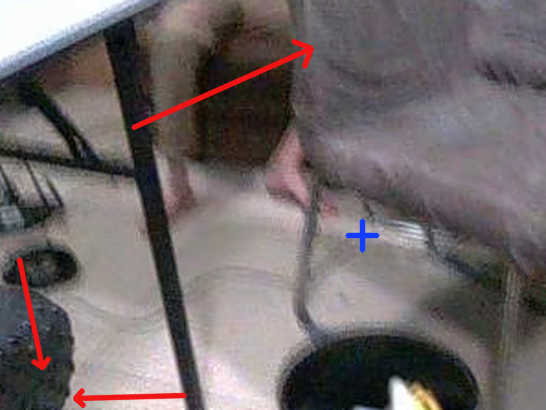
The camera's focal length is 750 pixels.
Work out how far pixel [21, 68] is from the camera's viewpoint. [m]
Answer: 0.73 metres
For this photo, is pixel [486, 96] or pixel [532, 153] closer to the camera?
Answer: pixel [532, 153]
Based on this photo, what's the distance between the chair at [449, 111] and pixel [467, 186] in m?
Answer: 0.27 metres
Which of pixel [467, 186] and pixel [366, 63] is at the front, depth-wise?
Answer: pixel [467, 186]
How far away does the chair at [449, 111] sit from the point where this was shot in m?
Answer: 1.21 metres
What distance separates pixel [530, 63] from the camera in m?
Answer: 1.37 metres
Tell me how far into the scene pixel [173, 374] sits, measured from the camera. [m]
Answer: 1.30 metres
